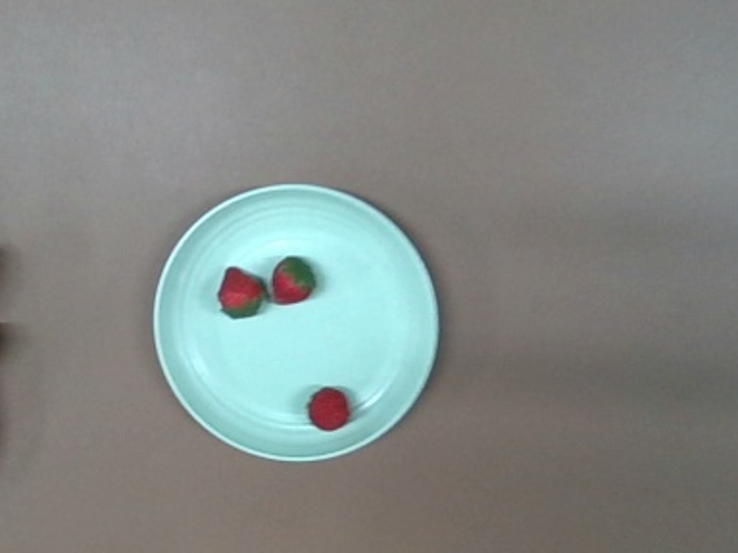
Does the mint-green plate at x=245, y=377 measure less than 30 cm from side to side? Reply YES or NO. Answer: YES.
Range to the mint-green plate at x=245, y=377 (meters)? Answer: 0.557 m.
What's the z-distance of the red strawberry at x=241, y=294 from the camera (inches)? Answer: 20.3 in.
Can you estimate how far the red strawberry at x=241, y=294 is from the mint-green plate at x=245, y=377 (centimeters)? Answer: 7.1 cm.
